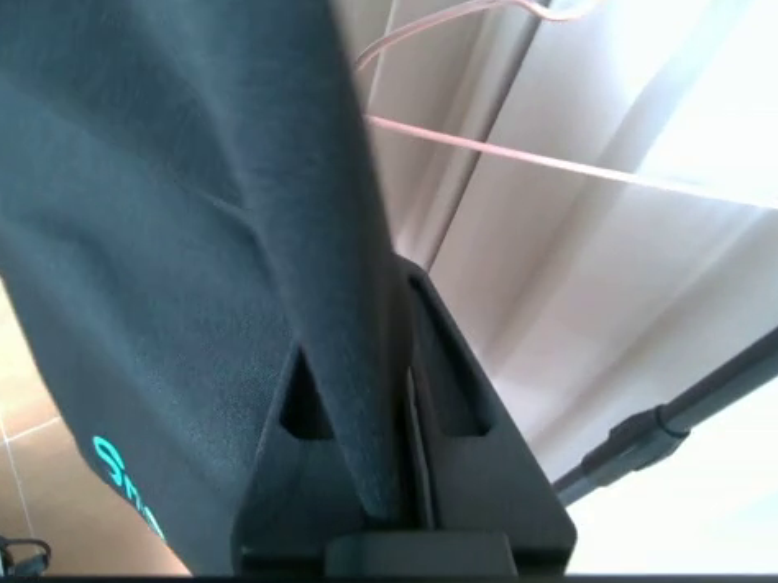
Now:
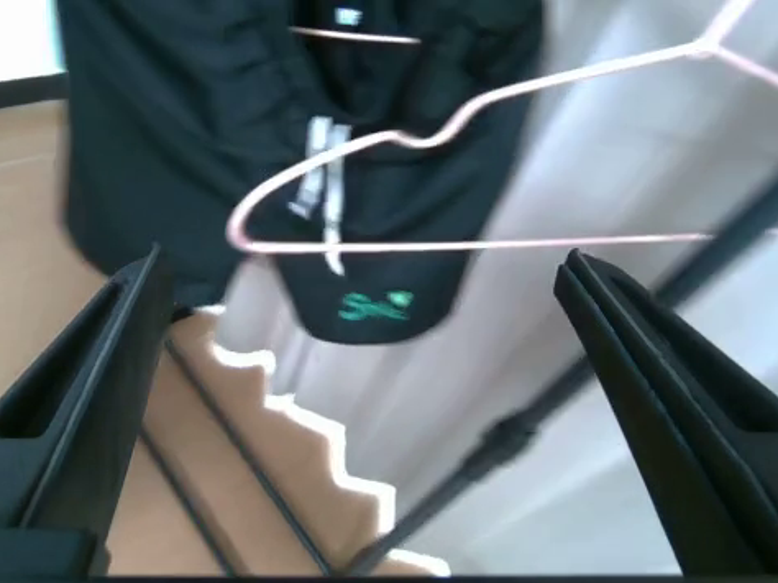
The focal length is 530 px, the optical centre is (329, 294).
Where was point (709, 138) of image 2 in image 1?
out of view
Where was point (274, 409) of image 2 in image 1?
hidden
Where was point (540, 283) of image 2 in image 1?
[688, 265]
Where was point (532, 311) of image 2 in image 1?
[675, 298]
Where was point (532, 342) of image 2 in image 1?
[672, 334]
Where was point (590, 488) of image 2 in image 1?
[733, 510]
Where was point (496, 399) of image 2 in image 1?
[621, 398]
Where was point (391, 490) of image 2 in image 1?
hidden
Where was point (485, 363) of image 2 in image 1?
[609, 356]
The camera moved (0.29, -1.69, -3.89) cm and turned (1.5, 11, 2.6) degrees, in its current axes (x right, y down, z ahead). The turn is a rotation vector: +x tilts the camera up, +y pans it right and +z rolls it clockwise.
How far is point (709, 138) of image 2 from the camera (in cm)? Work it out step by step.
Same point in image 1: out of view, so can't triangulate
Estimated depth ≈ 44.6 cm
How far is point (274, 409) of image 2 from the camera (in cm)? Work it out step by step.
Same point in image 1: hidden, so can't triangulate
Estimated depth ≈ 123.4 cm
